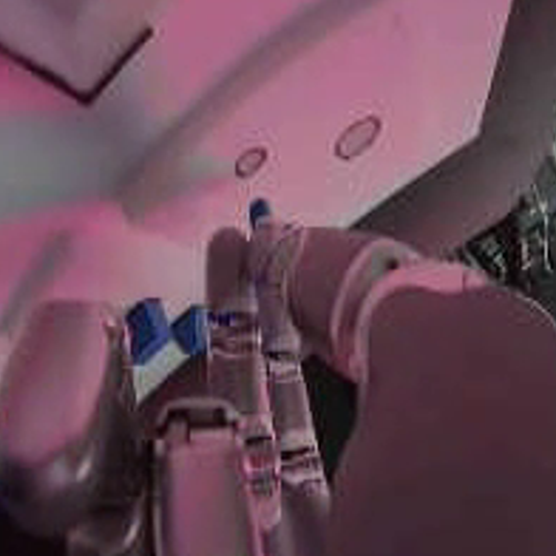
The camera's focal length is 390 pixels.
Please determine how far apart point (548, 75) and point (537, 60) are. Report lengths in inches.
1.3 in
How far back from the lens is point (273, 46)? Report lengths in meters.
0.104 m
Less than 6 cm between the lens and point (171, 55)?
no
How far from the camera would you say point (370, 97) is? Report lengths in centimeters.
14.5 cm
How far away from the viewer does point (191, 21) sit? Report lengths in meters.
0.087 m
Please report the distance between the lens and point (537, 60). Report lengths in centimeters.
18.5 cm
